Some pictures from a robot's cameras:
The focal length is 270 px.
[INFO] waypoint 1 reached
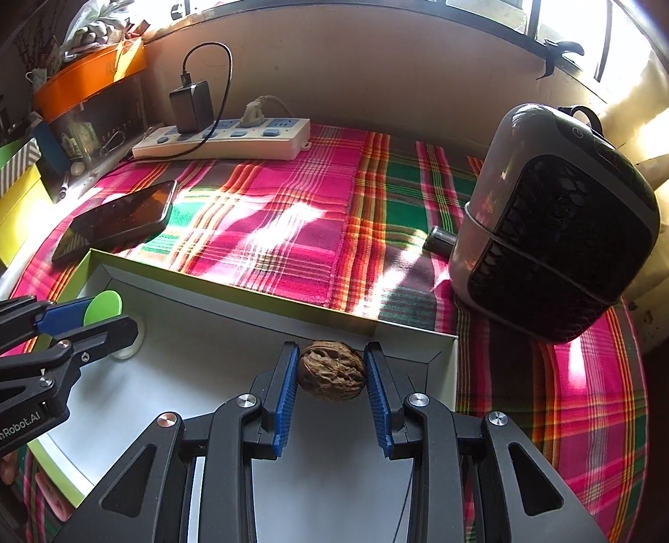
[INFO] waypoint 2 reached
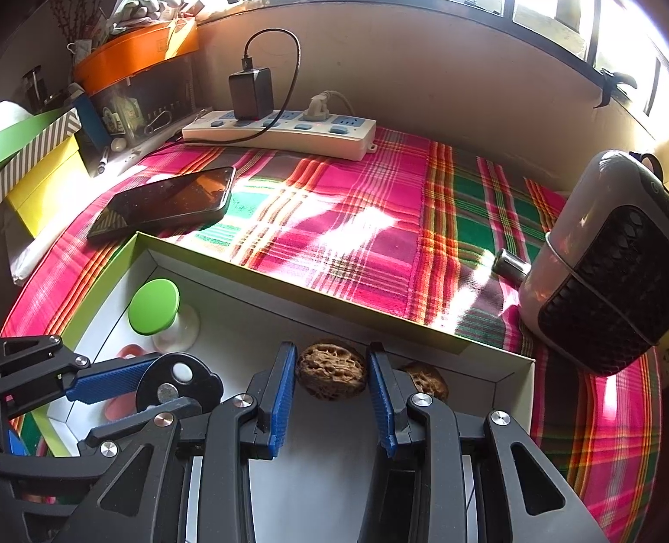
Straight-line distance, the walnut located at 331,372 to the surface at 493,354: 0.075 meters.
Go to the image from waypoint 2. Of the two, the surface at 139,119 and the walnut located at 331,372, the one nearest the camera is the walnut located at 331,372.
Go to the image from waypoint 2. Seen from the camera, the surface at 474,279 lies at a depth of 0.170 meters.
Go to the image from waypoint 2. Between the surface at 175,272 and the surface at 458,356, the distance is 0.178 meters.
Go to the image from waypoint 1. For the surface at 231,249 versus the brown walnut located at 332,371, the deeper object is the surface at 231,249.
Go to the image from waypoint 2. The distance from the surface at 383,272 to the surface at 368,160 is 0.155 meters.
